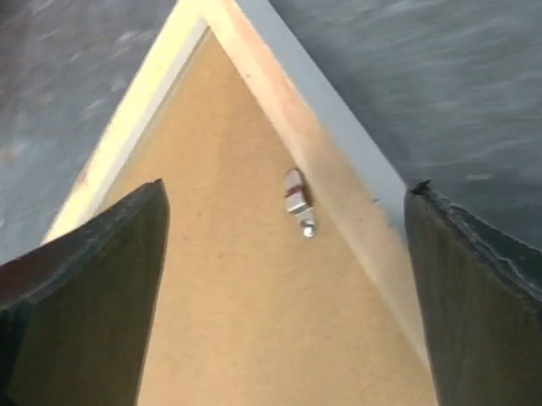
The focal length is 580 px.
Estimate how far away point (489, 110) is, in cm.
15.5
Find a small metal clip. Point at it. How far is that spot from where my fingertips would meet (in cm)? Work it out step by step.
Where the fingertips would meet: at (284, 194), depth ≈ 15.0 cm
Small metal clip: at (299, 207), depth ≈ 19.0 cm
Ahead = object depth − fingertip depth = 19.0 − 15.0 = 4.0 cm
Right of the fingertips ≈ 0.5 cm
Down from the fingertips ≈ 0.9 cm
Distance = √(ahead² + right² + down²) = √(4.0² + 0.5² + 0.9²) = 4.1 cm
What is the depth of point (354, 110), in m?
0.187
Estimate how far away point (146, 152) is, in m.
0.260
